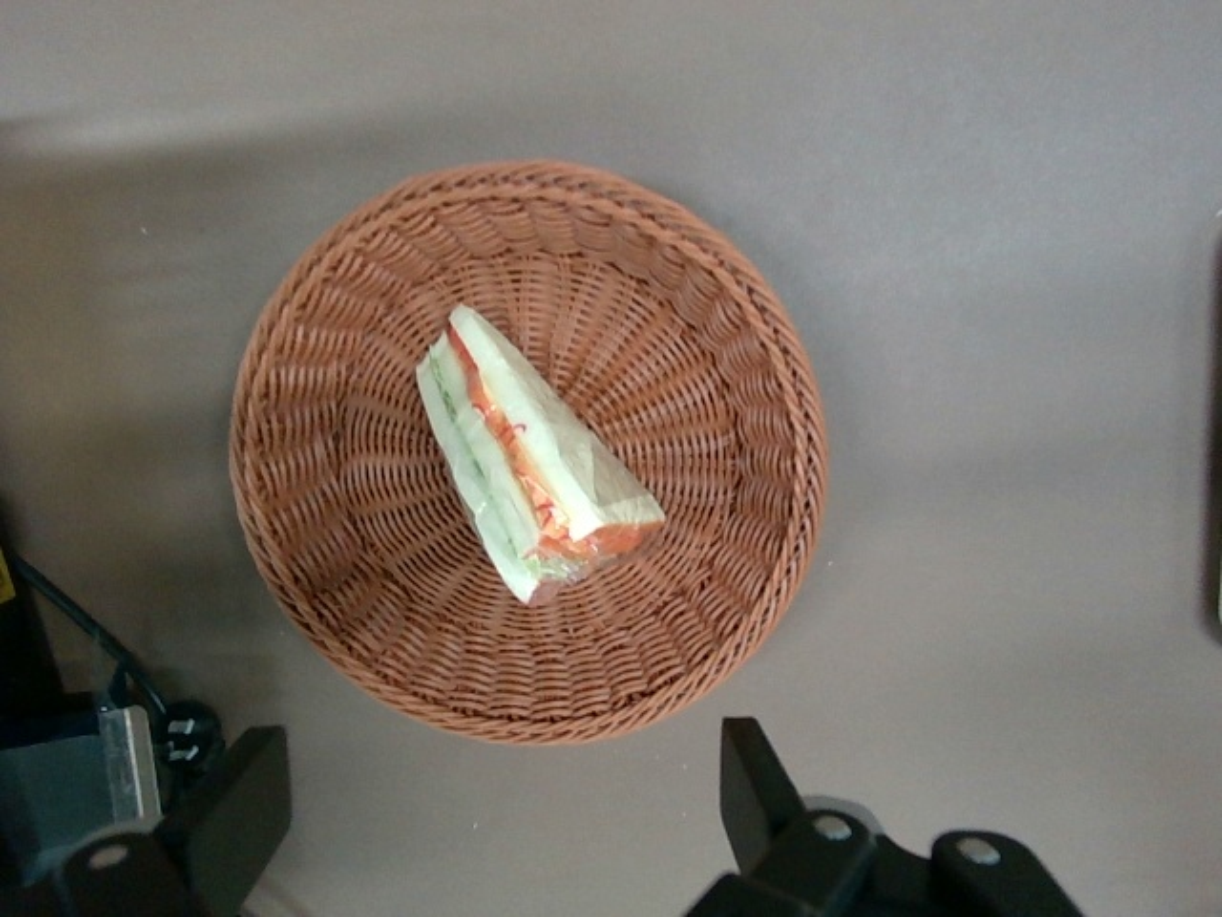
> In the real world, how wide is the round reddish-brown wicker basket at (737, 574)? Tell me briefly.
Looks like 0.289 m.
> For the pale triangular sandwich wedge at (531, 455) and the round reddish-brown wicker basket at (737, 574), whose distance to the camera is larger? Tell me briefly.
The round reddish-brown wicker basket, it's more distant.
